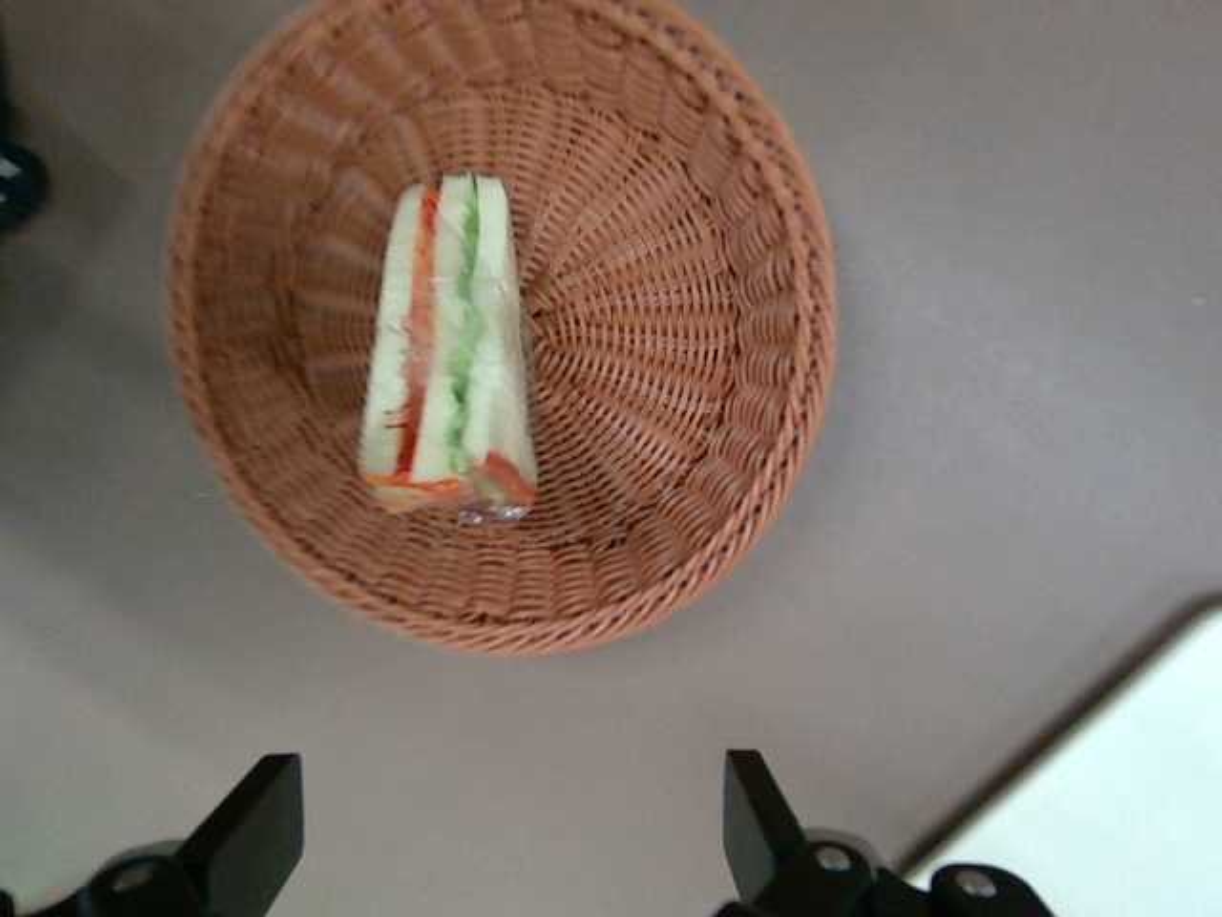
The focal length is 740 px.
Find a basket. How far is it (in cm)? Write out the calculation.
Pixel: (673, 230)
Opposite edges: (170, 326), (833, 326)
Size in the image = 833 - 170 = 663 px
True size ~ 28.9 cm
Distance = focal length * true size / size in the image = 740 * 28.9 / 663 = 32.3 cm
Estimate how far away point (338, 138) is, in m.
0.336
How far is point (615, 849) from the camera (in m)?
0.428
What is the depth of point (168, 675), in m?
0.435
